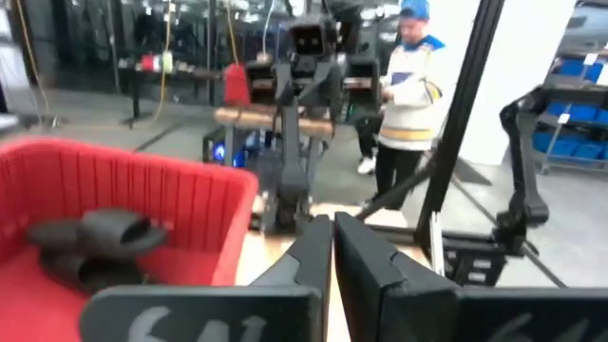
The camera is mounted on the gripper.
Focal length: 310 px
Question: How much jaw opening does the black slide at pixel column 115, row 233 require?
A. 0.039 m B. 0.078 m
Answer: B. 0.078 m

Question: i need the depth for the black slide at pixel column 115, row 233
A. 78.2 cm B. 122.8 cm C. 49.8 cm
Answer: C. 49.8 cm

